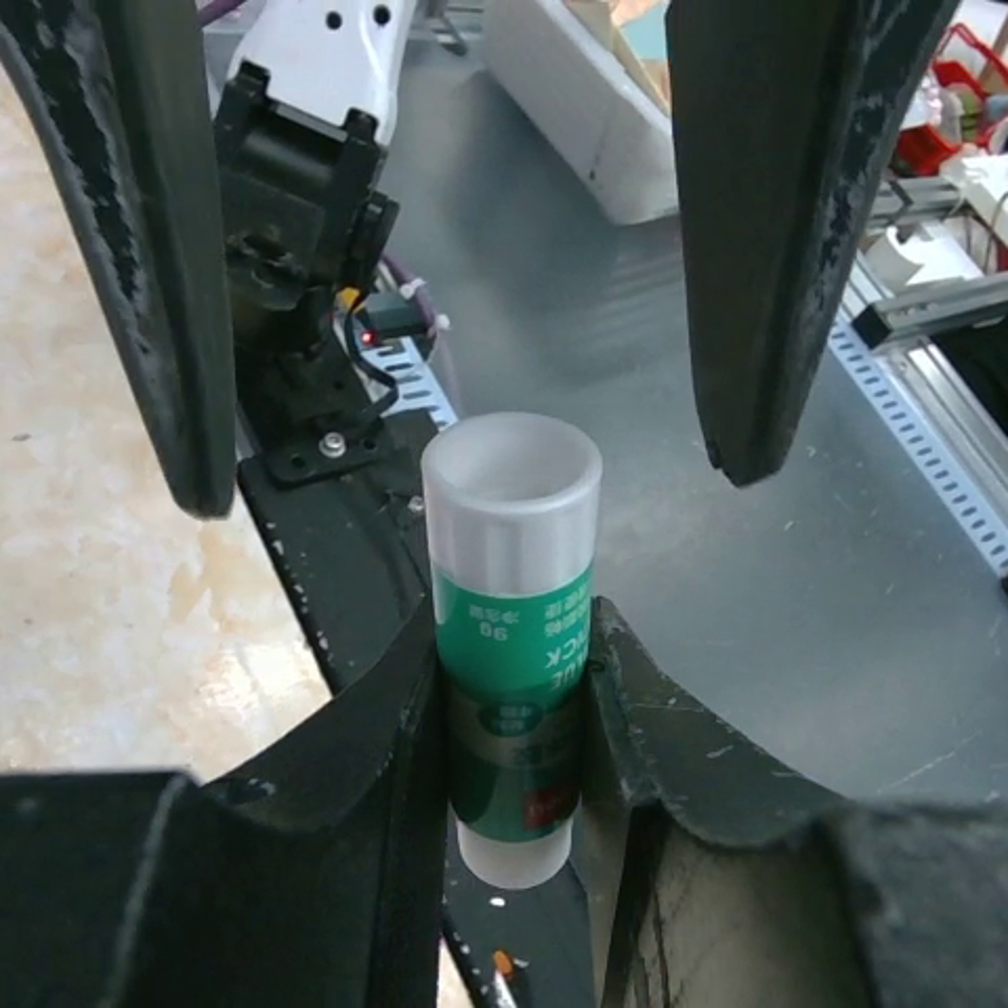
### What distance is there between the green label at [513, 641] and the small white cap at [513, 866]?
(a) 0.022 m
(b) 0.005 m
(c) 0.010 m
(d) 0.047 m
d

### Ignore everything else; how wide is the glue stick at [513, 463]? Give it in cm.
1.8 cm.

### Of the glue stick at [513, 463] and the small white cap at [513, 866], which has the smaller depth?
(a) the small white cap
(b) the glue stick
b

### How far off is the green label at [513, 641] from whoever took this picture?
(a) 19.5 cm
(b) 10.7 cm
b

